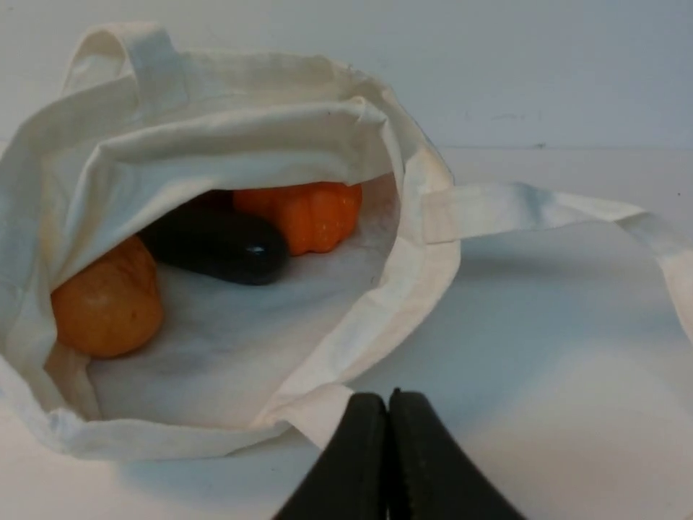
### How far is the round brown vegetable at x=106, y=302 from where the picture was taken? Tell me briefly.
About 32.0 cm.

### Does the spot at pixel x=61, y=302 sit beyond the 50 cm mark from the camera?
nope

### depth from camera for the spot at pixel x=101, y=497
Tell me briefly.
The depth is 27.2 cm.

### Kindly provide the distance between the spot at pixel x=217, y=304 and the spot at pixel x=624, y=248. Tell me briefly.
My estimate is 27.7 cm.

